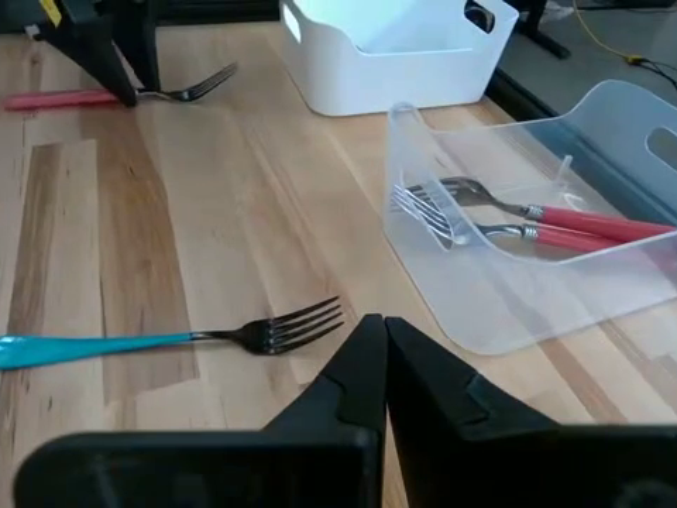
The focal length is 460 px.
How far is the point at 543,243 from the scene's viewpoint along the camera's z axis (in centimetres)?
30.3

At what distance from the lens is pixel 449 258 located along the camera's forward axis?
0.230 meters

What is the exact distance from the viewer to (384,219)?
313mm

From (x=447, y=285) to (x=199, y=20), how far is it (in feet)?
1.518

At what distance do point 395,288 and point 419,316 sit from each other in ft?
0.077

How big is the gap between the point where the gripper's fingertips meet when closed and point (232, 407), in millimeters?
136

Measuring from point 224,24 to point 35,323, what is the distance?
428mm

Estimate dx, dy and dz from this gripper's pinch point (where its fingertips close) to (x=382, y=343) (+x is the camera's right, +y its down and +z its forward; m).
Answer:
(-0.004, -0.002, -0.021)

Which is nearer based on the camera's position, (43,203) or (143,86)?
(43,203)

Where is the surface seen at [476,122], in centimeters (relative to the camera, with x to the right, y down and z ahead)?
(12.8, -12.3, 42.5)

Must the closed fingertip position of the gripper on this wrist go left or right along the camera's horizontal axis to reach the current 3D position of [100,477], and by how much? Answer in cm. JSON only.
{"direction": "left", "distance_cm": 3.1}

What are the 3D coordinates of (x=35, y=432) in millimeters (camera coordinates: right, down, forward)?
(-133, 79, 202)

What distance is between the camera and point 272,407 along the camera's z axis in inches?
8.64

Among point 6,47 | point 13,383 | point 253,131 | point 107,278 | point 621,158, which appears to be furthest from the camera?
point 6,47

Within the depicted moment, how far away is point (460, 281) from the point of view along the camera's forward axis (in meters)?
0.228

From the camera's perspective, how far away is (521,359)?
0.248m

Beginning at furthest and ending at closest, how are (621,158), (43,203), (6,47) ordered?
(6,47), (621,158), (43,203)

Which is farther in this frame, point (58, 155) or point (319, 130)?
point (319, 130)

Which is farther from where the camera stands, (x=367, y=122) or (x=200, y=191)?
(x=367, y=122)

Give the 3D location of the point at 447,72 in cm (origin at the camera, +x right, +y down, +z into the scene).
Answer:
(9.8, -16.2, 40.8)

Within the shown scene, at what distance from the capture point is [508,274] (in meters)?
0.201

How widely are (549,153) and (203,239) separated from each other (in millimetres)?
274

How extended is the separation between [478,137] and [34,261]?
1.107ft

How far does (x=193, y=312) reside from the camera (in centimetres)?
25.3

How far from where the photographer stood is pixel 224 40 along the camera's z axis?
19.97 inches

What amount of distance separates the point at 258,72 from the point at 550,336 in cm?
36.5

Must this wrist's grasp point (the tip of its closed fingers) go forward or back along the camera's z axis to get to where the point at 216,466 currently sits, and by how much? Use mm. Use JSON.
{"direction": "back", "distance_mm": 73}
